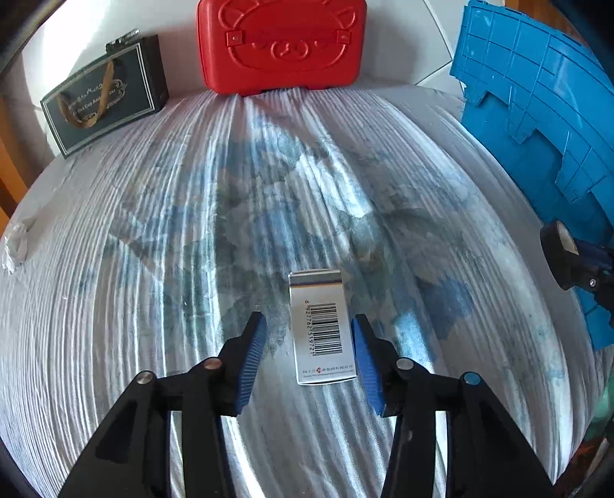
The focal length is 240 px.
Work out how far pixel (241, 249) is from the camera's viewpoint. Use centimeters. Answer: 17.2
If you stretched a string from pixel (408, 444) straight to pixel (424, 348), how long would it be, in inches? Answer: 4.3
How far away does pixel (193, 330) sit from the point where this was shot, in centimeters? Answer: 13.7
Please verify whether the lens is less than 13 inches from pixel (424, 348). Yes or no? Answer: Yes
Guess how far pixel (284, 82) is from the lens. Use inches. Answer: 13.1
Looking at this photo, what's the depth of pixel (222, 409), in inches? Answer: 2.5
